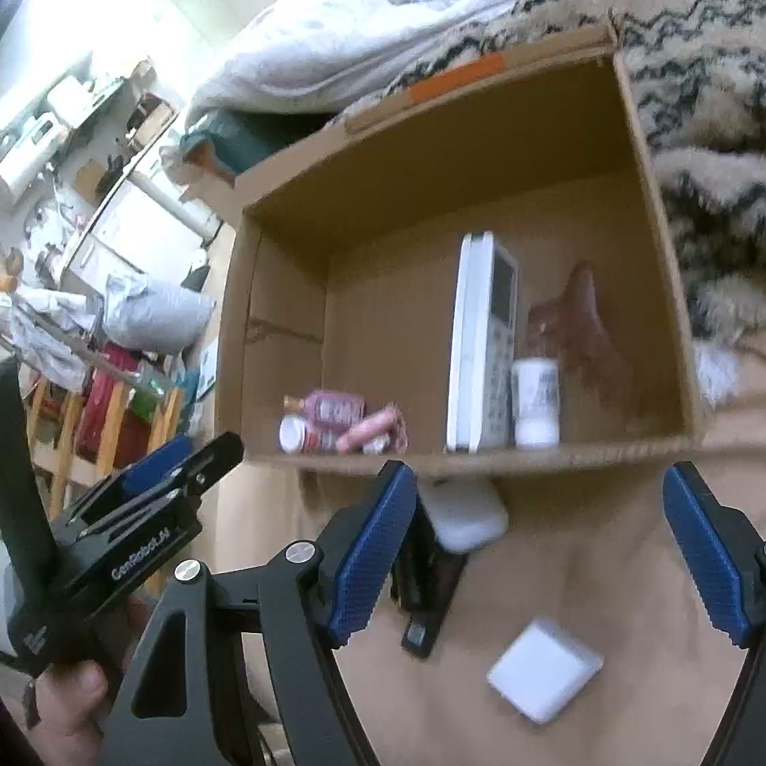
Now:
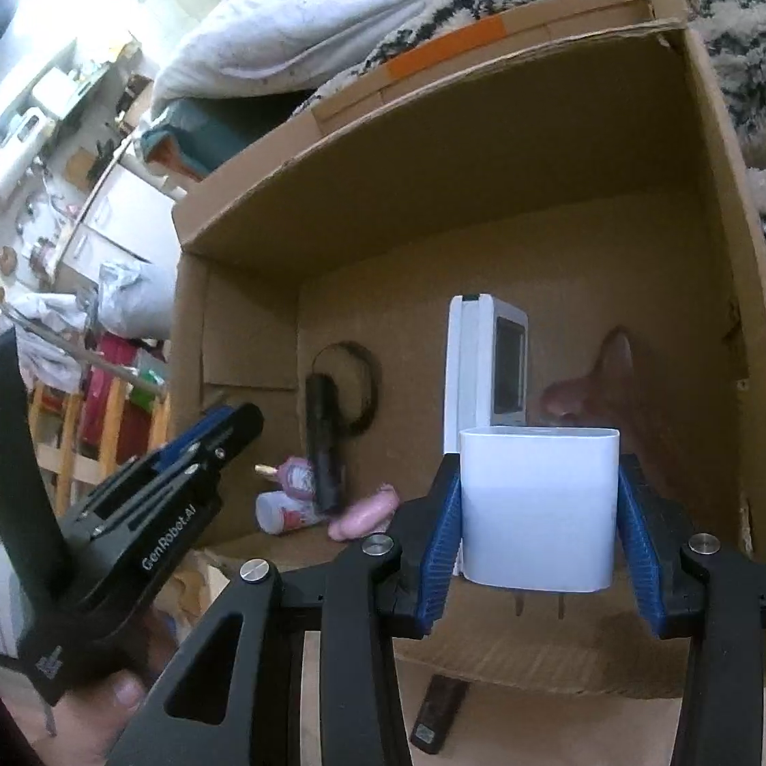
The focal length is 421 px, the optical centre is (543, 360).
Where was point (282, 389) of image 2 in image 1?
[311, 337]
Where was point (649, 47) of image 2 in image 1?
[592, 69]
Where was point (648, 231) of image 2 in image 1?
[605, 201]
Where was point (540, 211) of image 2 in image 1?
[527, 192]
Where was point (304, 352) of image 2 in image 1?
[331, 311]
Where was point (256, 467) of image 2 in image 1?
[285, 401]
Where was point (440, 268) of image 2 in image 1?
[451, 235]
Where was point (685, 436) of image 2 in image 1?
[636, 340]
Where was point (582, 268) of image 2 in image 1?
[558, 228]
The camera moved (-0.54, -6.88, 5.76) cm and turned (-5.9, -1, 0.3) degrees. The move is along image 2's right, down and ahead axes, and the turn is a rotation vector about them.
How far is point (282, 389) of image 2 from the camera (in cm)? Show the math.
Same point in image 1: (311, 337)
Lens distortion: too large to triangulate
Estimated depth ≈ 25.1 cm
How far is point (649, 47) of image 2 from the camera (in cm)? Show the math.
Same point in image 1: (592, 69)
Lens distortion: too large to triangulate
Estimated depth ≈ 9.5 cm
